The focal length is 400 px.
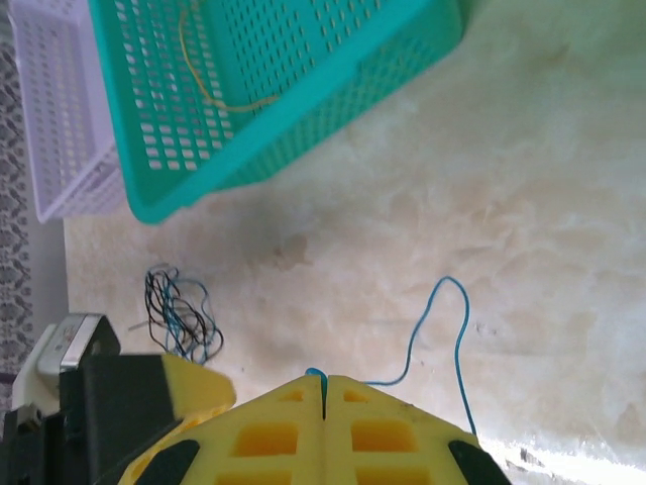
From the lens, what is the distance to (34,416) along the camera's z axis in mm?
177

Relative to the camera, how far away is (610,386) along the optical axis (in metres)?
0.194

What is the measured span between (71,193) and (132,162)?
192 mm

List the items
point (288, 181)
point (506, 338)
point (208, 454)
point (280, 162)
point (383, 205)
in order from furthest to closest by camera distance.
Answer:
point (288, 181)
point (280, 162)
point (383, 205)
point (506, 338)
point (208, 454)

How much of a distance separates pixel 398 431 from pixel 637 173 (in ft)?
0.627

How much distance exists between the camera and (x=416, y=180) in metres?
0.258

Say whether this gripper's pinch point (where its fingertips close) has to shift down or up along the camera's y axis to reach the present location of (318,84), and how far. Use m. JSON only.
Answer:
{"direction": "up", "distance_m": 0.107}

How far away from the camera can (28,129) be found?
1.652ft

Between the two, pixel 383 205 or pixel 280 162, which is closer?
pixel 383 205

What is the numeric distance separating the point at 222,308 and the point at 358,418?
0.335 m

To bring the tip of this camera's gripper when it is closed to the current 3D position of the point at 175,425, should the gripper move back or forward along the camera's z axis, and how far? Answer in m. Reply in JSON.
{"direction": "forward", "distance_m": 0.071}

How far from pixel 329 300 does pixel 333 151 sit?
0.113 m

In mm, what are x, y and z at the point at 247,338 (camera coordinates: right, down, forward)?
(-69, 85, 365)

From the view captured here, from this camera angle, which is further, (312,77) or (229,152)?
(229,152)

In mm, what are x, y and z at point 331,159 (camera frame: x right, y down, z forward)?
(6, -66, 301)

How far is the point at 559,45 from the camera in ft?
0.674

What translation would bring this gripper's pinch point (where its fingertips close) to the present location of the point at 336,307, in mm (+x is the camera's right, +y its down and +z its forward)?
(9, 11, 207)

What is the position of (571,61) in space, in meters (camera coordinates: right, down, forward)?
(0.128, -0.096, 0.202)

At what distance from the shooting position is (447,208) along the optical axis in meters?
0.245

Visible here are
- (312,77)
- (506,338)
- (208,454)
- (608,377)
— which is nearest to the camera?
(208,454)

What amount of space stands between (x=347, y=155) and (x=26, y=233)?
2.115ft

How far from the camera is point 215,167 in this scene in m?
0.220

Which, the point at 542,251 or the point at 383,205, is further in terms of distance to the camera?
the point at 383,205

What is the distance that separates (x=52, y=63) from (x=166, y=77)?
35.2cm

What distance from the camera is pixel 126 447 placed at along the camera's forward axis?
0.155 meters

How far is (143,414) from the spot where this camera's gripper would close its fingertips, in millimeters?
110

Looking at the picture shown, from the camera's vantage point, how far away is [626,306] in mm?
190
